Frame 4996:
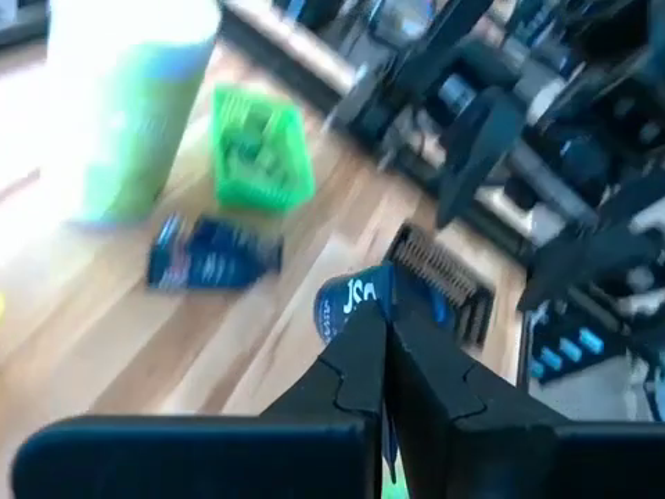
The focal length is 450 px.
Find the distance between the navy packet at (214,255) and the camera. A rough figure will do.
45 cm.

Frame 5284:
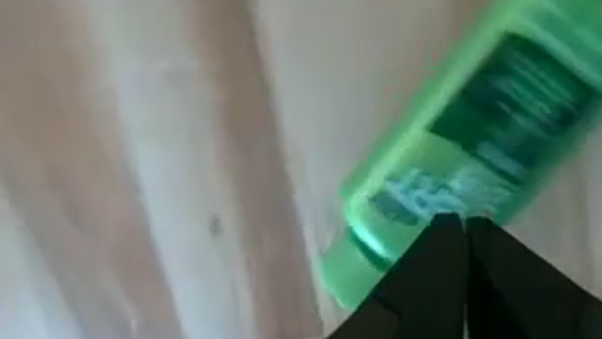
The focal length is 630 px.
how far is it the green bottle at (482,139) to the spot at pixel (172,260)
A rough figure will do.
10 cm.

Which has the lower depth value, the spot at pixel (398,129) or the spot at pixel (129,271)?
The spot at pixel (398,129).

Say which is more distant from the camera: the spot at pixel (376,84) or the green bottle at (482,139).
The spot at pixel (376,84).

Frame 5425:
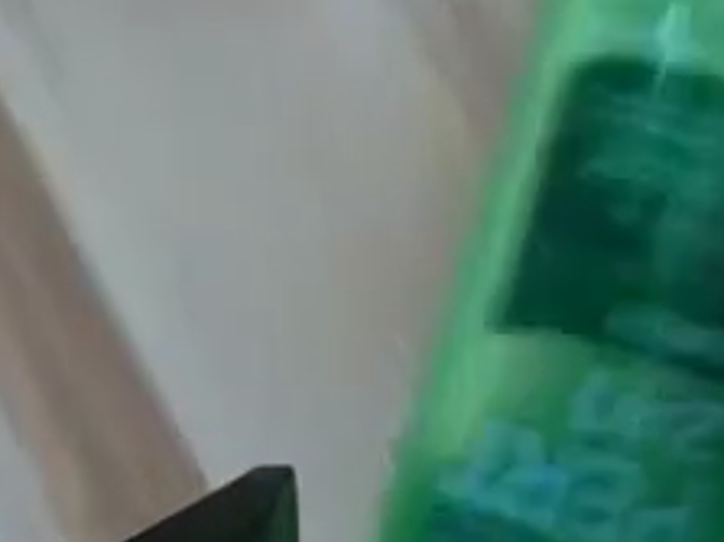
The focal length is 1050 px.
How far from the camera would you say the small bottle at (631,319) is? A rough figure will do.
10 cm.

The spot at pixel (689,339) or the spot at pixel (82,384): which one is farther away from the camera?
The spot at pixel (82,384).

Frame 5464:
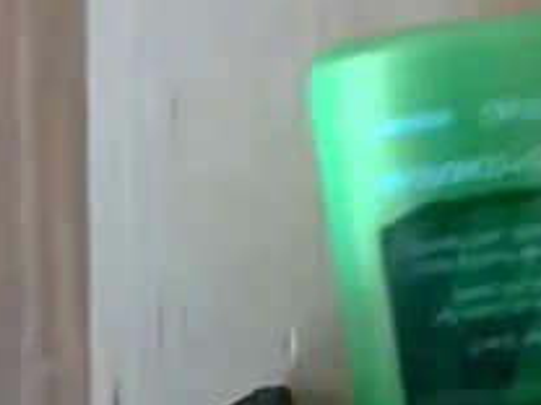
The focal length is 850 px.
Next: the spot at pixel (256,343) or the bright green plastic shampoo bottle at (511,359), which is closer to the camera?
The bright green plastic shampoo bottle at (511,359).

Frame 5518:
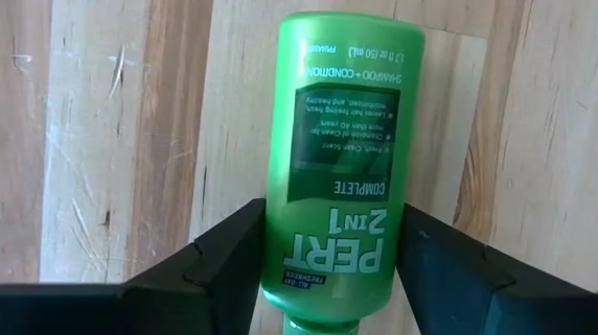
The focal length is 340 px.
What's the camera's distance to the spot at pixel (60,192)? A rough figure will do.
9 cm.

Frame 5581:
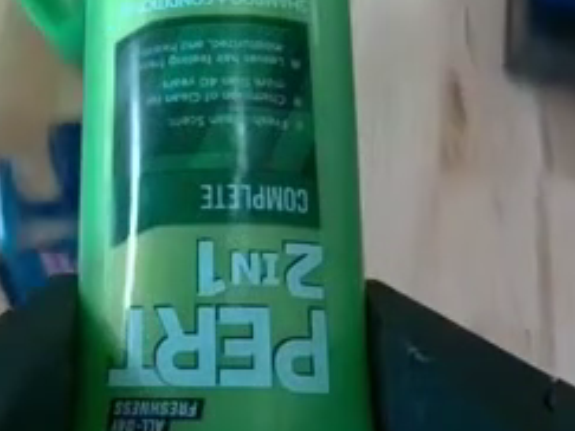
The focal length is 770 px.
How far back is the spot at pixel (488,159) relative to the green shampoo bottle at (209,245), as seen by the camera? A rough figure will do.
29 cm.

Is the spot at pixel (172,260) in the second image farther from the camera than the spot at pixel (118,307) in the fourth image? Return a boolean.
True

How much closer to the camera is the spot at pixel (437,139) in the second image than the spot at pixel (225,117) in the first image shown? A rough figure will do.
43 cm.

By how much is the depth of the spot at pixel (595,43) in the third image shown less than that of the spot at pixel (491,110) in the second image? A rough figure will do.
3 cm.

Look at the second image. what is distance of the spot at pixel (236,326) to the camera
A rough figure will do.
20 cm.

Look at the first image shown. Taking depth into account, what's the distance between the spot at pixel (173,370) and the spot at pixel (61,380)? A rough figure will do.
8 cm.

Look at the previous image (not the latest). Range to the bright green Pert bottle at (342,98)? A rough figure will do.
8 cm.

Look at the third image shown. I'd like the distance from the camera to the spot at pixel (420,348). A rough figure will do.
13 cm.

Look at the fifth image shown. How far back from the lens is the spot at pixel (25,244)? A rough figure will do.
9 cm.

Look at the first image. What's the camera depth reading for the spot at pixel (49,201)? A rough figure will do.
42 cm.

